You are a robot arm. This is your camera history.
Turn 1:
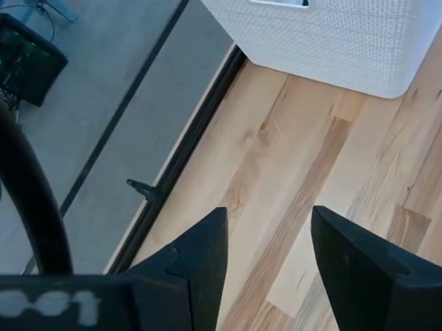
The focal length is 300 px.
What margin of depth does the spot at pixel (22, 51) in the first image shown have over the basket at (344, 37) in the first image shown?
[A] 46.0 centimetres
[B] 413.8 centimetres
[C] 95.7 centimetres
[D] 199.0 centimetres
[D] 199.0 centimetres
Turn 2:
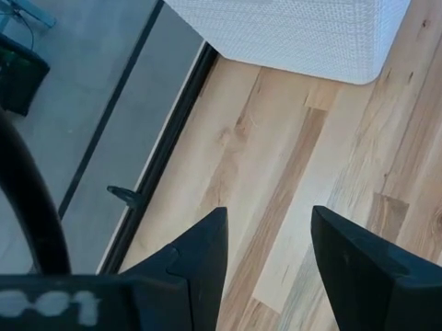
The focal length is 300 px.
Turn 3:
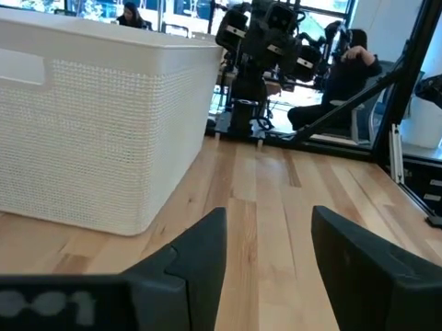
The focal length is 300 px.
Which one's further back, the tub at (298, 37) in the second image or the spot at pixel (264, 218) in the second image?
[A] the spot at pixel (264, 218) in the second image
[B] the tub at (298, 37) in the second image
[A] the spot at pixel (264, 218) in the second image
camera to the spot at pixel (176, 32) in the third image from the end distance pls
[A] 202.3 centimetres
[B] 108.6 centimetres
[A] 202.3 centimetres
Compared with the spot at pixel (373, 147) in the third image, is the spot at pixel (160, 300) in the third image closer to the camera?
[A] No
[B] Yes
[B] Yes
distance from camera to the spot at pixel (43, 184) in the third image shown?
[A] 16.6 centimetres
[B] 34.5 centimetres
[B] 34.5 centimetres
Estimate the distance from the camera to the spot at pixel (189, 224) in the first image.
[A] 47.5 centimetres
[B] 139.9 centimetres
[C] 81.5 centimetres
[A] 47.5 centimetres
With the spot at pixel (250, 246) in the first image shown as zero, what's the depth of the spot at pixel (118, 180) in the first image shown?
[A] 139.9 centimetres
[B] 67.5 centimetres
[A] 139.9 centimetres
